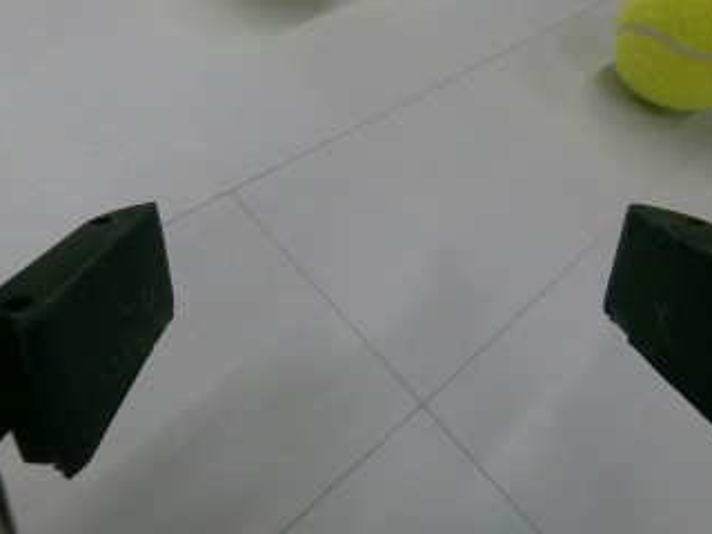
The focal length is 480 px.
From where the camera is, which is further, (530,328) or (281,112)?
(281,112)

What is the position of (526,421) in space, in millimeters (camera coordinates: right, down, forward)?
(46, 42, 131)

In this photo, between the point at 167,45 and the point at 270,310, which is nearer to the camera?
the point at 270,310

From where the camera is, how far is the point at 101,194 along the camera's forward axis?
15.7 cm

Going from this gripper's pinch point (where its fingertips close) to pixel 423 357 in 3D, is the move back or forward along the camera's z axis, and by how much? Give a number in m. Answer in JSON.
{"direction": "forward", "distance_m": 0.030}

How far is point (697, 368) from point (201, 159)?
0.15m

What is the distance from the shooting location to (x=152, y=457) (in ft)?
0.38

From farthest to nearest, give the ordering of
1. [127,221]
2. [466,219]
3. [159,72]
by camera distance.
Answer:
[159,72]
[466,219]
[127,221]

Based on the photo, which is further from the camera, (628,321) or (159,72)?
(159,72)

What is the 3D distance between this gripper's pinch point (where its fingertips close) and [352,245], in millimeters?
49

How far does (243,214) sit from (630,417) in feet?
0.43

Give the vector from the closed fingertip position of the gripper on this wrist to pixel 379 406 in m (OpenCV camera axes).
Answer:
(0.001, 0.041, 0.020)

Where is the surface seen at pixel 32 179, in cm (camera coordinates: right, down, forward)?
(-10.6, -2.9, 15.7)

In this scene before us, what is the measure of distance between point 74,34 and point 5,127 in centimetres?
5.7

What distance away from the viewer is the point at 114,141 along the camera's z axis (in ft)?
0.56

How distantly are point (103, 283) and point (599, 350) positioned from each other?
0.14 metres

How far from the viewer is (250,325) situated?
0.450 ft

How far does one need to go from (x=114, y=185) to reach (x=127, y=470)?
0.09 metres

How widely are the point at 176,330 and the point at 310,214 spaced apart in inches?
2.23

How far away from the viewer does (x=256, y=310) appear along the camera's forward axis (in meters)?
0.14

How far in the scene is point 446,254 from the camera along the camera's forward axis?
159mm

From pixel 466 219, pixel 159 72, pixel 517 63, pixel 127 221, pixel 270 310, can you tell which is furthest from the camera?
pixel 517 63

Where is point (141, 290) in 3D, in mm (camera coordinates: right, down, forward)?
(-37, 4, 84)

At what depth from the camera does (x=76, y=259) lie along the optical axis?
70 millimetres

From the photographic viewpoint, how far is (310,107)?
191 mm

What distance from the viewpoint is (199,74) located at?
7.63 inches

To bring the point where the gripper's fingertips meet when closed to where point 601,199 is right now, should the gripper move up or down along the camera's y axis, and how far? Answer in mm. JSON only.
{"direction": "up", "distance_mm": 21}
